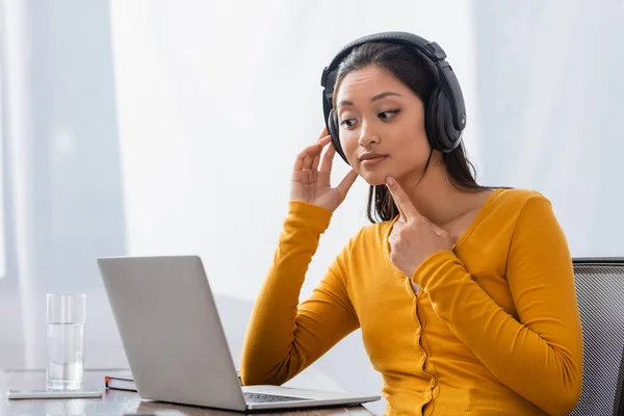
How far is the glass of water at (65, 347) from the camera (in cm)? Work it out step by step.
Opposite edges: (65, 293), (65, 389)
Actual size ≈ 15.1 cm
Size in pixels = 389 - 293 = 96 px
Focal length ≈ 1500 px
Depth = focal length * actual size / size in pixels = 1500 * 15.1 / 96 = 235.9 cm
